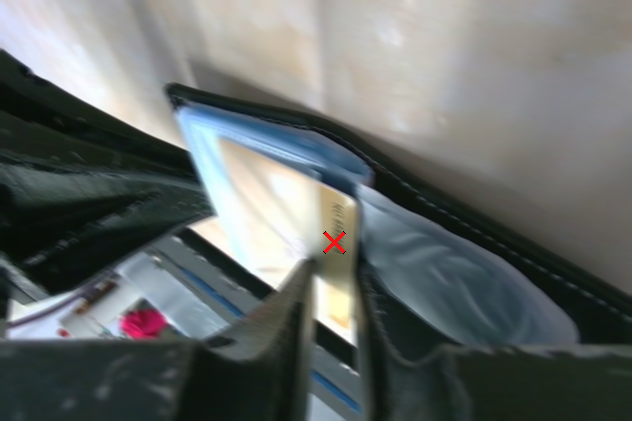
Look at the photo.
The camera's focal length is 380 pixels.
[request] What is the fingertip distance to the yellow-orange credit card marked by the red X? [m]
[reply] 0.029
